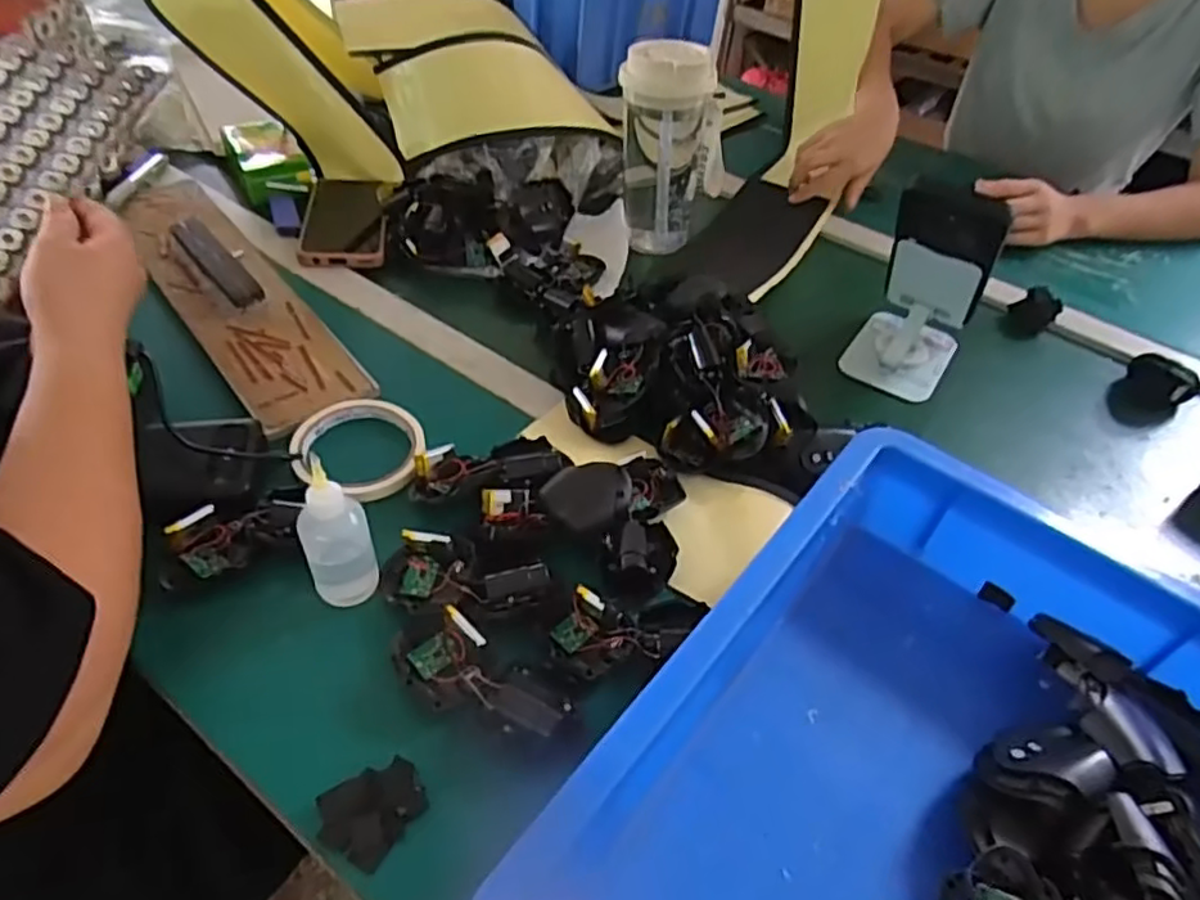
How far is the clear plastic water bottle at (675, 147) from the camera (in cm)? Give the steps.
Endpoints: (665, 38), (674, 251)
Physical span ≈ 21.1 cm
Span in the image = √((674 - 665)² + (251 - 38)²) = 213 px
Focal length ≈ 760 px
Depth = focal length · physical span / span in the image = 760 · 21.1 / 213 = 75.3 cm
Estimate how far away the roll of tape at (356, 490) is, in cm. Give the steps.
Endpoints: (288, 449), (426, 449)
Physical span ≈ 9.8 cm
Span in the image = 426 - 288 = 138 px
Depth = focal length · physical span / span in the image = 760 · 9.8 / 138 = 54.0 cm
